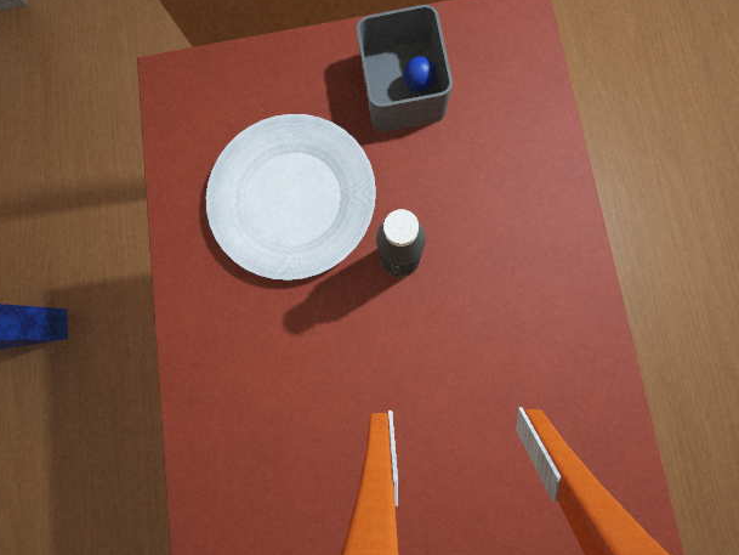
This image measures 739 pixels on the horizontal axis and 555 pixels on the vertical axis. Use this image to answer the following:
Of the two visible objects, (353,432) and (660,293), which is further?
(660,293)

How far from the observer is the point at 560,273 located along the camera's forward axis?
489 millimetres

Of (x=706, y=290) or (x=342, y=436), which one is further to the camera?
(x=706, y=290)

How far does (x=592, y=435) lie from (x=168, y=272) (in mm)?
539

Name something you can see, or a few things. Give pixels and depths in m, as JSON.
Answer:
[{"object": "ball", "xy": [419, 74], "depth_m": 0.493}, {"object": "plate", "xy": [290, 197], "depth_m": 0.521}, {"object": "bin", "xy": [390, 60], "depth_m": 0.538}, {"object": "bottle", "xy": [401, 249], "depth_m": 0.377}]

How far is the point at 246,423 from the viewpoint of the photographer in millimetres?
490

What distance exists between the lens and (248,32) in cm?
78.2

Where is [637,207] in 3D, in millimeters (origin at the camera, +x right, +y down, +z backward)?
(903, -237, -1391)

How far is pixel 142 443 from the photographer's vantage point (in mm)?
1395

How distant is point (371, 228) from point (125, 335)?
1298mm

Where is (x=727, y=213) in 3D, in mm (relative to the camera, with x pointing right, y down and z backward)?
(1186, -213, -1368)

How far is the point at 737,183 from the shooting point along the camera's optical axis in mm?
1379

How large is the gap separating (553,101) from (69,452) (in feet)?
5.693

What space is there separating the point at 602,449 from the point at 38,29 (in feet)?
7.544

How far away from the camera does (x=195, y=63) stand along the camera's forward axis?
0.560 meters

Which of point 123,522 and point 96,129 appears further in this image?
point 96,129

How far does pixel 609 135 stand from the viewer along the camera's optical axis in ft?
4.694

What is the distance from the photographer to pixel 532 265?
493 millimetres
